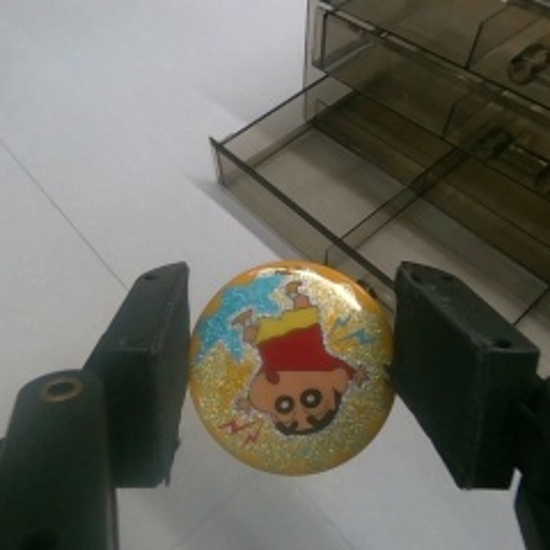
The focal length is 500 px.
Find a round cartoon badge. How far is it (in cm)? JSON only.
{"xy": [292, 338], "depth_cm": 8.7}
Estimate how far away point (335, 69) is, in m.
0.238
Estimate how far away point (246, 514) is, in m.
0.171
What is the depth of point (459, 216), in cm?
23.0
